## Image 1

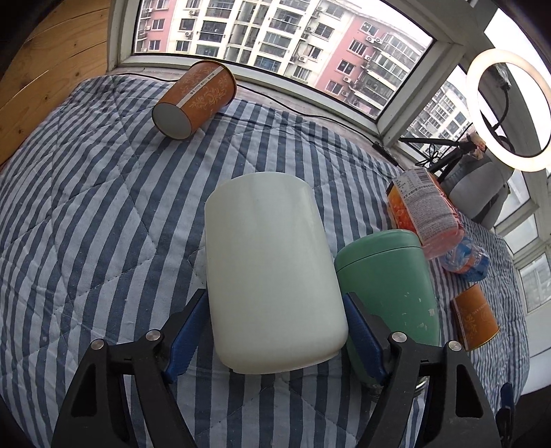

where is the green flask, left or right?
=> Right
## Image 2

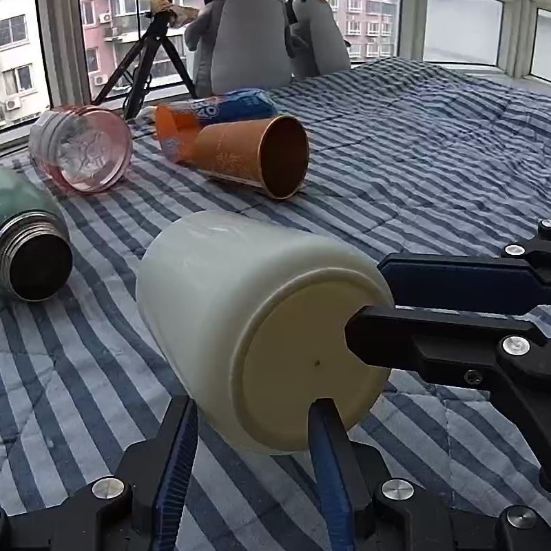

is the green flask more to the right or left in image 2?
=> Left
